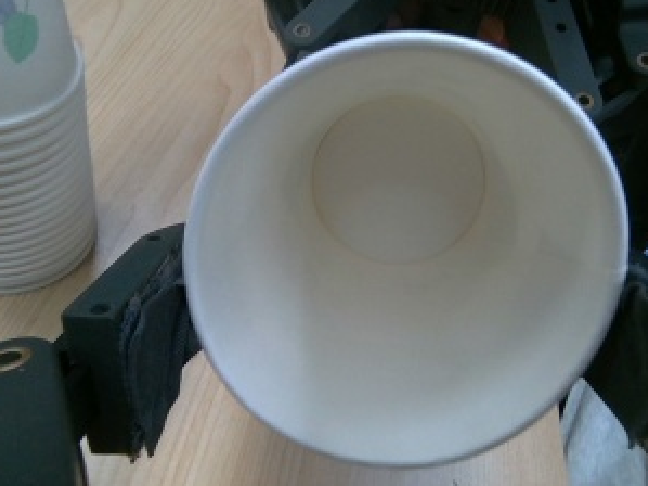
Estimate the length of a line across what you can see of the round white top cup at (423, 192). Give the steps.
Physical size ≈ 7.1 cm
Opposite edges: (336, 456), (473, 42)
Apparent size = sqrt((473 - 336)^2 + (456 - 42)^2) = 436 px
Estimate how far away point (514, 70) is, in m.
0.067
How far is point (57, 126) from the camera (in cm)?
16.1
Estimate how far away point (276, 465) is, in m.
0.199
